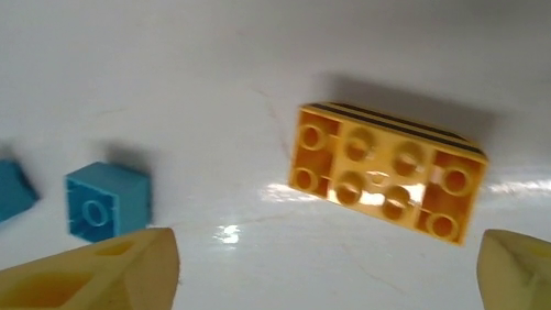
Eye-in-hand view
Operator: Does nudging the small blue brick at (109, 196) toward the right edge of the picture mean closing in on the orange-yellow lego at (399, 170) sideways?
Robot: yes
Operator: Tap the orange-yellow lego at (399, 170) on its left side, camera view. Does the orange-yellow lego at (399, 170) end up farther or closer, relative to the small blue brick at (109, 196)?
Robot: farther
